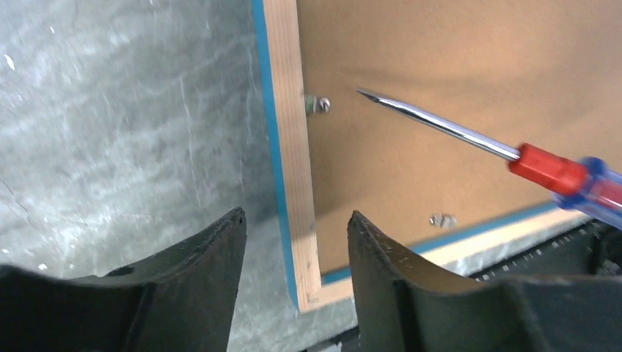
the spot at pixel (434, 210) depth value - 21.3 cm.
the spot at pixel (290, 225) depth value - 16.4 cm.
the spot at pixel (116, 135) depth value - 14.0 cm.
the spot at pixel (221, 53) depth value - 14.6 cm.
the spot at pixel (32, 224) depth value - 13.9 cm.
